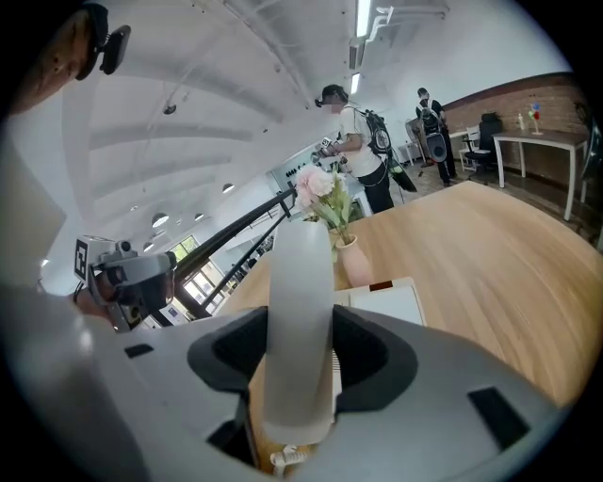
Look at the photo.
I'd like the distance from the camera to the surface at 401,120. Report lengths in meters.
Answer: 3.514 m.
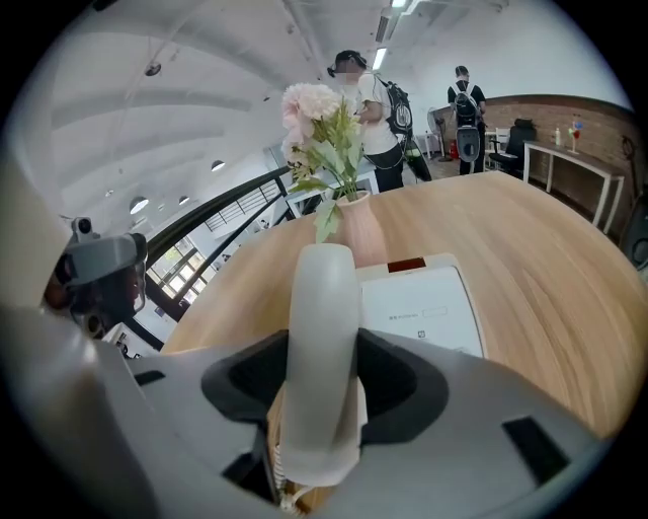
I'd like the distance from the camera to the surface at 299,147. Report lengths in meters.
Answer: 0.195 m.
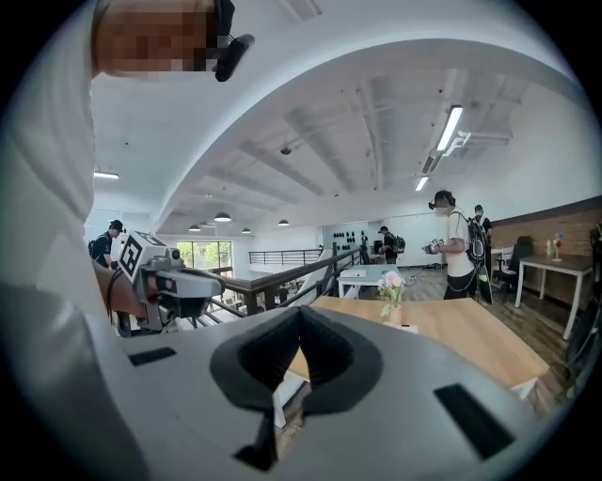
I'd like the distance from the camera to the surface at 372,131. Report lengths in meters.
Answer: 2.301 m.
